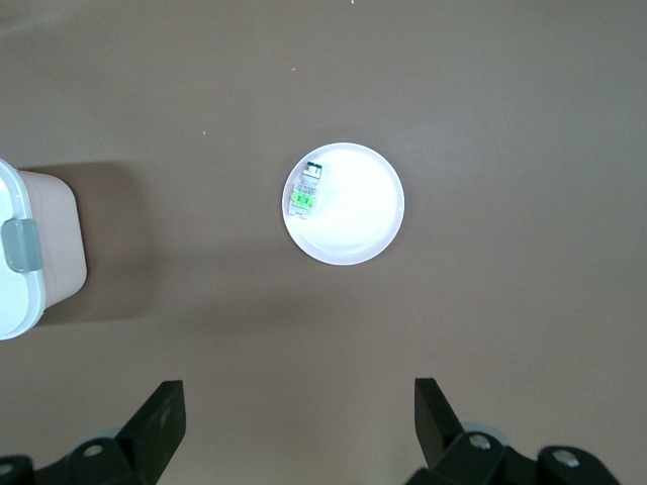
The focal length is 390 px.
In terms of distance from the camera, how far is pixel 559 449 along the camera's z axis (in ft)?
0.324

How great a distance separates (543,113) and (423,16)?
9.11 inches

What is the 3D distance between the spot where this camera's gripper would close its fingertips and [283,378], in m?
0.516

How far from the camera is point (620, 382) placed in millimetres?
633

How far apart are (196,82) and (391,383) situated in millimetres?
570

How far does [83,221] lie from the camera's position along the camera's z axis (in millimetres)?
626

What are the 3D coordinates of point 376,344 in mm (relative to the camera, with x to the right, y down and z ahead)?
(83, 163, 638)

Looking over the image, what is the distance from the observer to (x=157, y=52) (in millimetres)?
591

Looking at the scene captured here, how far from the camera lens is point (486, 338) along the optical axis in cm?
63.1

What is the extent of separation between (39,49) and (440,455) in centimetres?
76.5

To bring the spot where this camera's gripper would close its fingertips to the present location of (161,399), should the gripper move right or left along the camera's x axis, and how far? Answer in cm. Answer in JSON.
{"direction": "left", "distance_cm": 4.5}

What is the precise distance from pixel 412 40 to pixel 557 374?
0.576 meters

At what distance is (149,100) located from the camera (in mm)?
600

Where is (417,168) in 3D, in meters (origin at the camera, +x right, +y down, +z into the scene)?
(0.140, -0.117, 0.601)

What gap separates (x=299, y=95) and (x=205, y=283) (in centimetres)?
33.1

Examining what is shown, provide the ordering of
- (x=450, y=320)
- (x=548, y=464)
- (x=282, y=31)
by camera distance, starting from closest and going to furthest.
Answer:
(x=548, y=464), (x=282, y=31), (x=450, y=320)

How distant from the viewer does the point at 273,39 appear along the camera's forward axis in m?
0.584

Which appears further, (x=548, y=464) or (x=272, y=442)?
(x=272, y=442)

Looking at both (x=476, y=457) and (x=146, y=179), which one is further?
(x=146, y=179)

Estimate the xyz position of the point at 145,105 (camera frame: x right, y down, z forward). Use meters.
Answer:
(-0.280, -0.215, 0.602)

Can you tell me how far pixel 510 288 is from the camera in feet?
2.032

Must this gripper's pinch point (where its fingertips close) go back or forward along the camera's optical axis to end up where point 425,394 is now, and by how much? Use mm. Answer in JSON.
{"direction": "back", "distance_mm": 29}

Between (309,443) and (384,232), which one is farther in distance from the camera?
(309,443)

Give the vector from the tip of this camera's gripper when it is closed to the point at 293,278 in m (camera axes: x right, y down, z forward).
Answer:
(-0.040, -0.005, 0.464)

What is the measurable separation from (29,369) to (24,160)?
352 millimetres

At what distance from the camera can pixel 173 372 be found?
2.147ft

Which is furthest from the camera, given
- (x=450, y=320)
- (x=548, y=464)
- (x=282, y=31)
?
(x=450, y=320)
